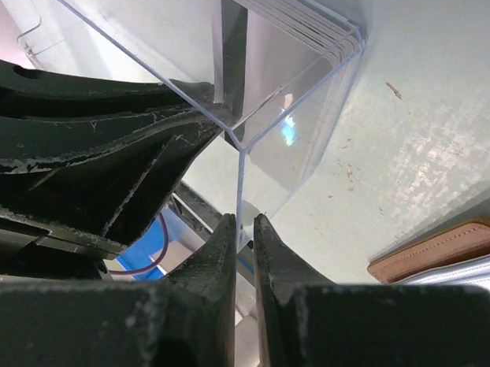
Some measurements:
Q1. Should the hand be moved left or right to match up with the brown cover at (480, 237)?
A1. right

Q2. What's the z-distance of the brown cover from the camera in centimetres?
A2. 12.5 cm

